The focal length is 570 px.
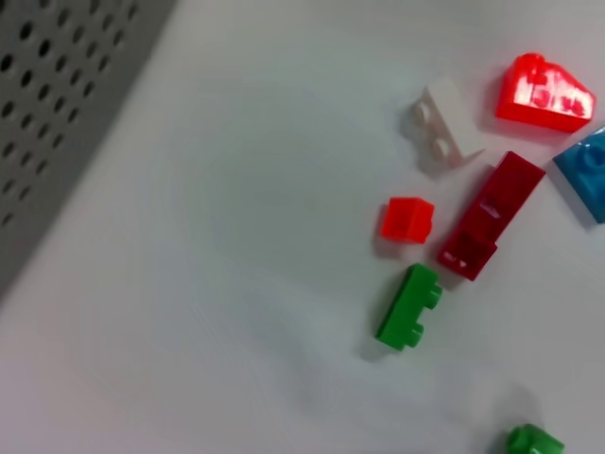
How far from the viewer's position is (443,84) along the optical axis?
0.720ft

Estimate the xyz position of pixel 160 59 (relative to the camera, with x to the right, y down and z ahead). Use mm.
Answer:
(-56, -71, 238)

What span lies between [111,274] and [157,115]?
67 millimetres

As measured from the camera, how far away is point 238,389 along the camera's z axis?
0.22m

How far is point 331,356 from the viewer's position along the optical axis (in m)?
0.22

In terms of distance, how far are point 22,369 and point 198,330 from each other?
0.228 ft

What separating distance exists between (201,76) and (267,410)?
0.14m

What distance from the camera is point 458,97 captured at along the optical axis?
0.22m

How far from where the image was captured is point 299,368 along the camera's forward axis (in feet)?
0.72

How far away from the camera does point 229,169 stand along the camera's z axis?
0.758 ft

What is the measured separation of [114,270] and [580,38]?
0.21 meters

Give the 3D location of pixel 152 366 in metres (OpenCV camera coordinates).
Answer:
(-0.055, 0.052, 0.222)

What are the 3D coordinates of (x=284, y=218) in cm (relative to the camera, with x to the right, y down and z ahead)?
(-0.5, -0.5, 22.8)

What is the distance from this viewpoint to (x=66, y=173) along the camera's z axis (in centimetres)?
20.8

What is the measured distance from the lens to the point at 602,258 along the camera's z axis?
0.22 metres

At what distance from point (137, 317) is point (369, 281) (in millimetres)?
91

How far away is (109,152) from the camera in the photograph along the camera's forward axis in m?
0.23

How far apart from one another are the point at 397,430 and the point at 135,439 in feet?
0.32
